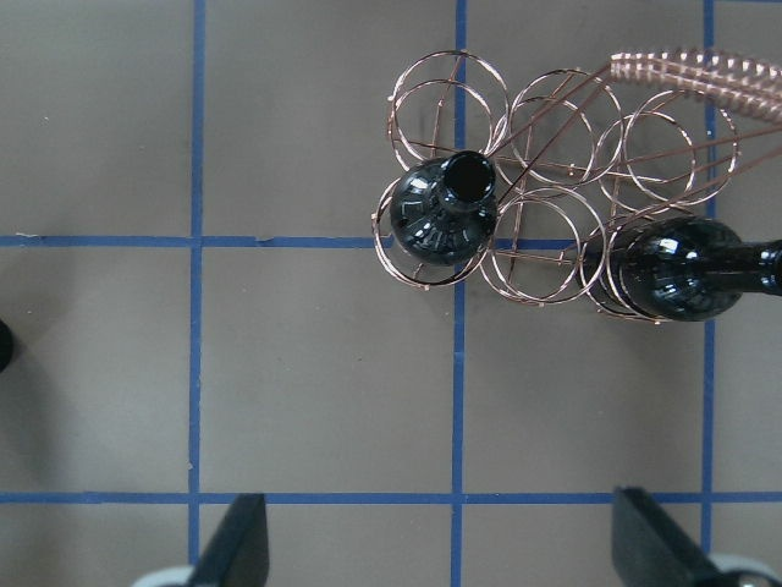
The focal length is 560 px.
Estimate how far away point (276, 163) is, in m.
0.522
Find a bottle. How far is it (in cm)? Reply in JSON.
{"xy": [455, 196], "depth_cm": 27.4}
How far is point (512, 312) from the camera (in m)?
0.529
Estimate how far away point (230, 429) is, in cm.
52.3
